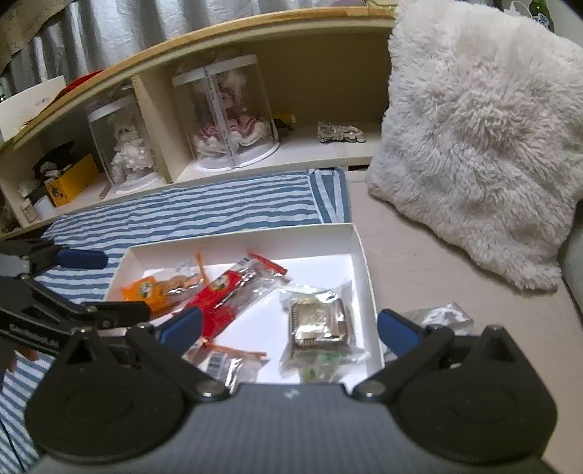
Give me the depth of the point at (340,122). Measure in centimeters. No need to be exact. 67
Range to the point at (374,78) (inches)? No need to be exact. 23
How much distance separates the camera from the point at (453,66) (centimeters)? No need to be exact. 23
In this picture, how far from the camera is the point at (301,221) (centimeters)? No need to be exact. 39
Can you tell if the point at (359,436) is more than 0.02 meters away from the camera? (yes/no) yes
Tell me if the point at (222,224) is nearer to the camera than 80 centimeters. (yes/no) yes
